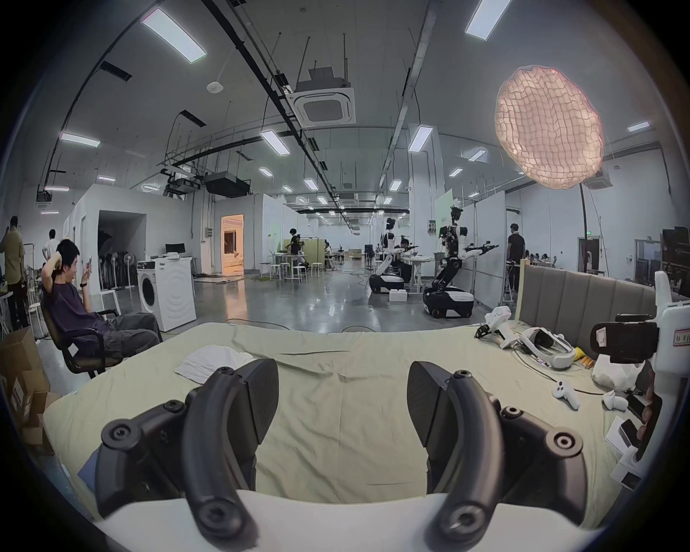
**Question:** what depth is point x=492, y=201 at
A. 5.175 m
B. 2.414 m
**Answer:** B. 2.414 m

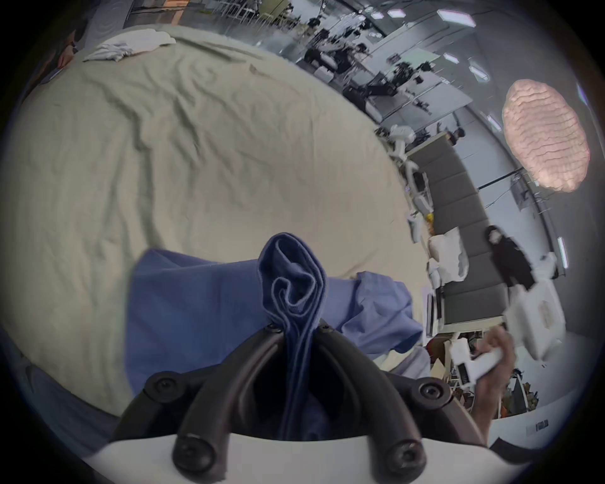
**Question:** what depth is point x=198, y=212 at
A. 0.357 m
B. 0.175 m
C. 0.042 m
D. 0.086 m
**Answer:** B. 0.175 m

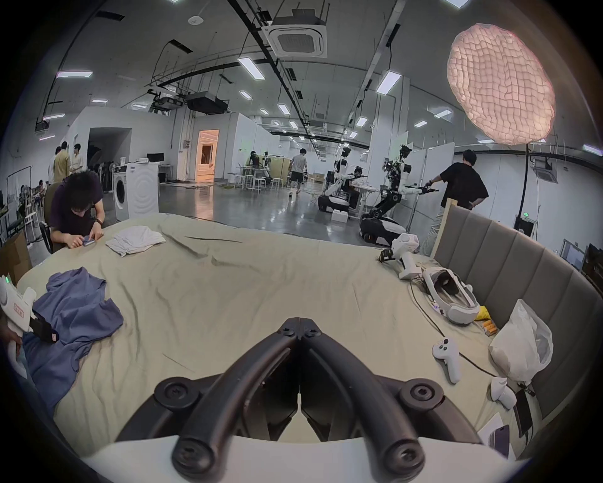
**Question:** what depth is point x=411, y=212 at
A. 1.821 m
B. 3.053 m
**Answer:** B. 3.053 m

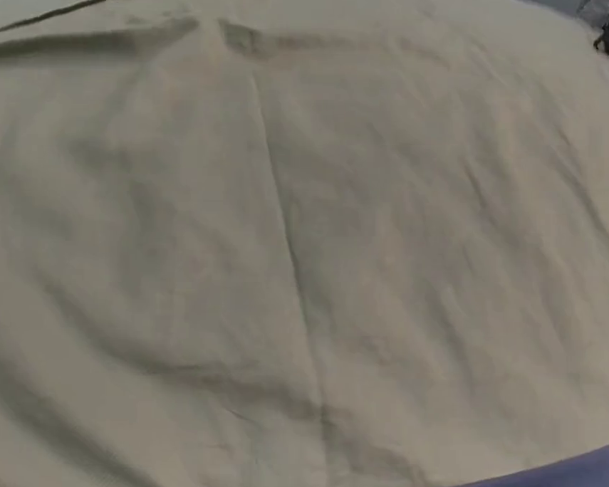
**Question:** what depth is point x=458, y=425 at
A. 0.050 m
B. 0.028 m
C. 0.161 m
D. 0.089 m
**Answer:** C. 0.161 m

